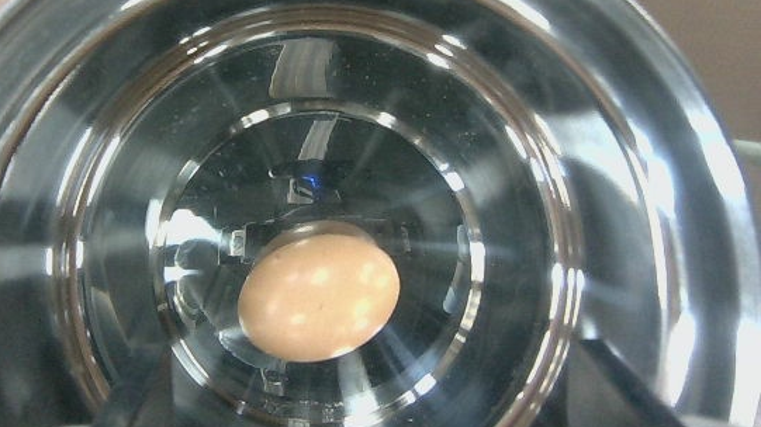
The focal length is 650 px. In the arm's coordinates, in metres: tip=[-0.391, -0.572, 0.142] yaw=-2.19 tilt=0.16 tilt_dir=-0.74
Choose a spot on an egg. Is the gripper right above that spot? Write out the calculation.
Egg: at (317, 291)
Spot straight below the gripper: (346, 295)
Error right in the image ≈ -0.011 m
Error up in the image ≈ 0.002 m
Image right, in the arm's axes = (cos(yaw), sin(yaw)) = (cos(-2.19), sin(-2.19)) = (-0.580, -0.814)
Image up, in the arm's axes = (-sin(yaw), cos(yaw)) = (0.814, -0.580)
Move = error right * image right + error up * image up = -0.011 * (-0.580, -0.814) + 0.002 * (0.814, -0.580) = (0.008, 0.008) m
Goal = tip + move = (-0.391, -0.572) + (0.008, 0.008) = (-0.383, -0.564) m
Length of the move = sqrt(0.008^2 + 0.008^2) = 0.011 m
Lined up (within 0.02 m)? 0.011 < 0.02, so yes
